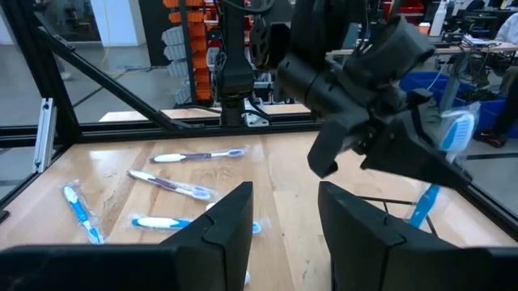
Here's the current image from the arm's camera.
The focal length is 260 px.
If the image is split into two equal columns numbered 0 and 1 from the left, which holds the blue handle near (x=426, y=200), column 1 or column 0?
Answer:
Column 1.
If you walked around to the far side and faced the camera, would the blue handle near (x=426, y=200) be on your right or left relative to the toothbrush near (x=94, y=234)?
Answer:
Left.
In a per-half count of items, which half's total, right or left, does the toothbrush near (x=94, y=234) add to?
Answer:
Left.
